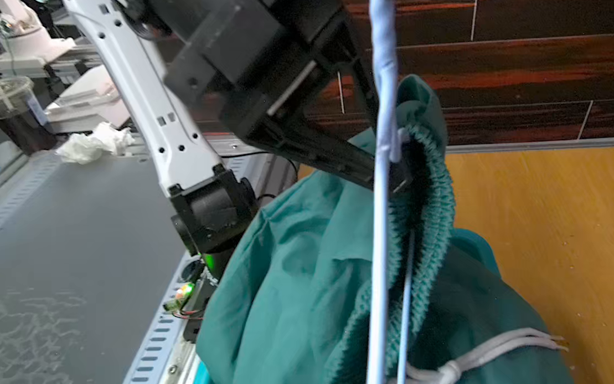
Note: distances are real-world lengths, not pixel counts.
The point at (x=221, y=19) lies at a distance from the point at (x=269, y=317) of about 19.6 cm.
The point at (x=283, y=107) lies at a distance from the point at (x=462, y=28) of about 54.5 cm.
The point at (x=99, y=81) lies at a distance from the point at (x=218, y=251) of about 72.1 cm.
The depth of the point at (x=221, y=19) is 14.0 cm.
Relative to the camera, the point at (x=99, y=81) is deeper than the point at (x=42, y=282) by 40.7 cm.
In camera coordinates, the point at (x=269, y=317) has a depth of 27.4 cm.
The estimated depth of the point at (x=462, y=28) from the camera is 57.9 cm.
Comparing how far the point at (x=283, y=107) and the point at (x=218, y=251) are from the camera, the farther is the point at (x=218, y=251).
